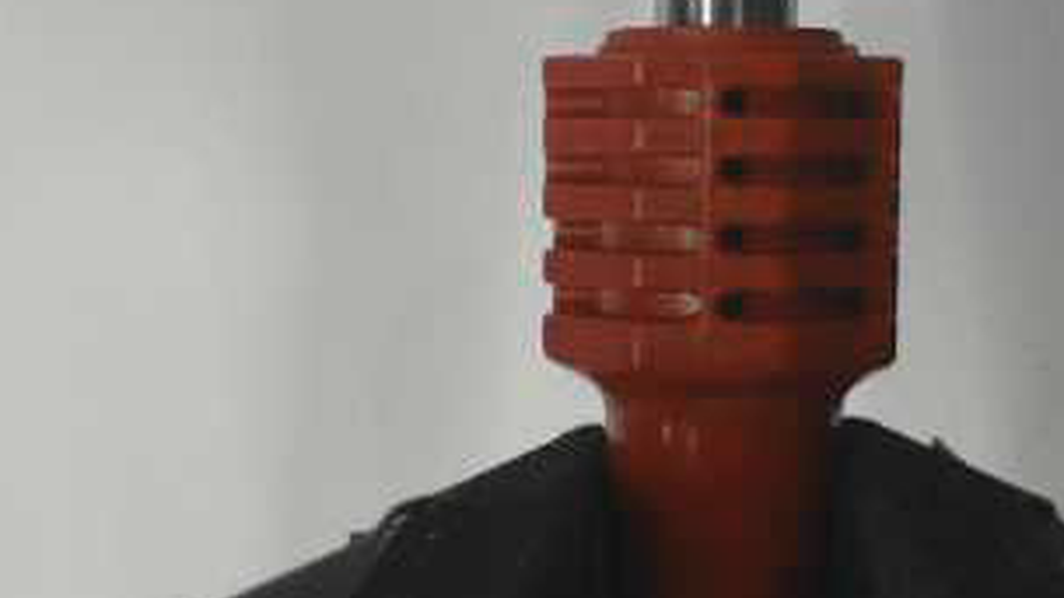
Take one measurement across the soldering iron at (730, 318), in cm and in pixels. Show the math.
Physical span ≈ 2.4 cm
Edge pixels: (544, 318), (894, 318)
Span in pixels = 894 − 544 = 350 px
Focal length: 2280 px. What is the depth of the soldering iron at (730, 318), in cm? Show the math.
Distance from the camera = focal length × physical span ÷ span in pixels = 2280 × 2.4 ÷ 350 = 15.6 cm
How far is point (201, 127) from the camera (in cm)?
20.3
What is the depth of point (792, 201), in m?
0.146
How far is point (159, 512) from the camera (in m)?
0.215
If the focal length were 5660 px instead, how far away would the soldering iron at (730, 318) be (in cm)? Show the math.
Distance from the camera = focal length × physical span ÷ span in pixels = 5660 × 2.4 ÷ 350 = 38.8 cm
